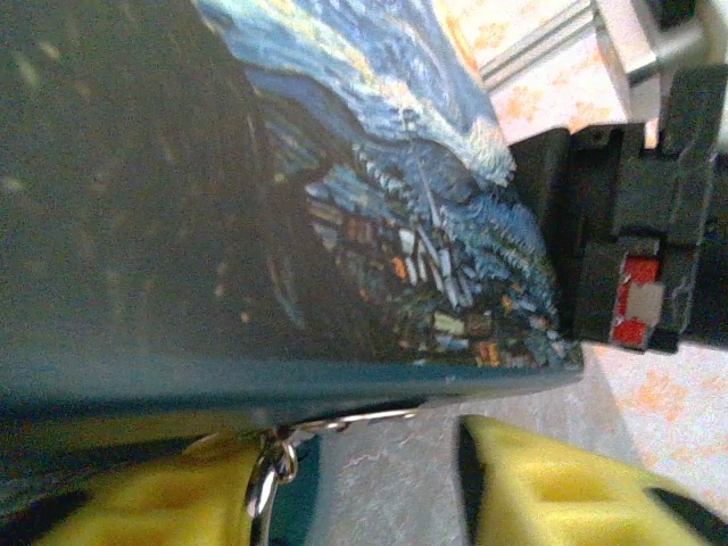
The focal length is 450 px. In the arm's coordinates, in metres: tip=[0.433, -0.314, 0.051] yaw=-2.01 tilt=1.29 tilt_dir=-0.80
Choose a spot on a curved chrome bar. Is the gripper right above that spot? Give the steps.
Curved chrome bar: at (265, 484)
Where the gripper would land: (364, 439)
Gap right in the image ≈ -0.027 m
Gap up in the image ≈ -0.014 m
Image right, in the arm's axes = (cos(yaw), sin(yaw)) = (cos(-2.01), sin(-2.01)) = (-0.425, -0.905)
Image up, in the arm's axes = (-sin(yaw), cos(yaw)) = (0.905, -0.425)
Move = gap right × image right + gap up × image up = -0.027 × (-0.425, -0.905) + (-0.014) × (0.905, -0.425) = (-0.001, 0.030) m
Goal = tip + move = (0.433, -0.314) + (-0.001, 0.030) = (0.432, -0.284) m
Length of the move = √((-0.001)² + 0.030²) = 0.030 m
Lined up (within 0.02 m)? 0.030 ≥ 0.02, so no
